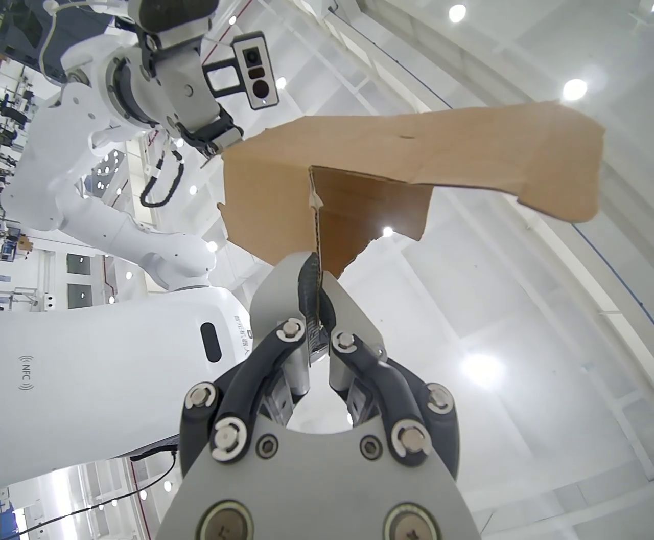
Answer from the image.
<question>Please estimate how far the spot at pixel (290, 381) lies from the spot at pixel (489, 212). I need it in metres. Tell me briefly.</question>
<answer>Around 5.52 meters, point to point.</answer>
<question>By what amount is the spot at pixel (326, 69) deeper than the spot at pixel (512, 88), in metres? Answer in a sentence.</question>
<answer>I'd say 2.12 meters.</answer>
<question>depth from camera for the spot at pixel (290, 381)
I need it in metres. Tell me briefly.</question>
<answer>0.09 meters, roughly.</answer>
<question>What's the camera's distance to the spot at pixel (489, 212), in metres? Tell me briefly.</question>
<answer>4.42 meters or so.</answer>
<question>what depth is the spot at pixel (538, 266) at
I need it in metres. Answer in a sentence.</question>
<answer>I'd estimate 4.04 meters.</answer>
